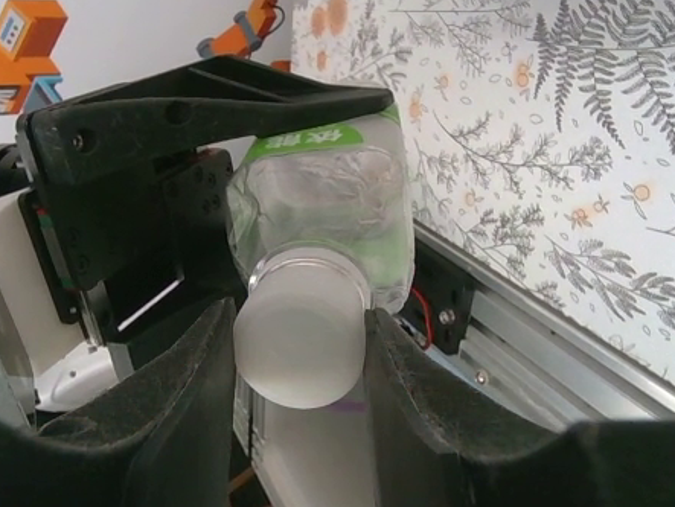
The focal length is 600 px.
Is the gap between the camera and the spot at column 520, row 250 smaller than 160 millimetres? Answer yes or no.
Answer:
no
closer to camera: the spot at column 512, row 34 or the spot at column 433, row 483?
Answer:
the spot at column 433, row 483
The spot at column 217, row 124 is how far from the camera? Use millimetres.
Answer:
201 millimetres
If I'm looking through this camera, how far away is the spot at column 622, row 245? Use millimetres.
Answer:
331 millimetres
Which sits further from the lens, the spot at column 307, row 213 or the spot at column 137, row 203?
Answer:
the spot at column 137, row 203
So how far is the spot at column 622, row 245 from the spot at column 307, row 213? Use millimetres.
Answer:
227 millimetres
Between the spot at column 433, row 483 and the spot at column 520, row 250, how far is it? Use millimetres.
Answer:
350 millimetres
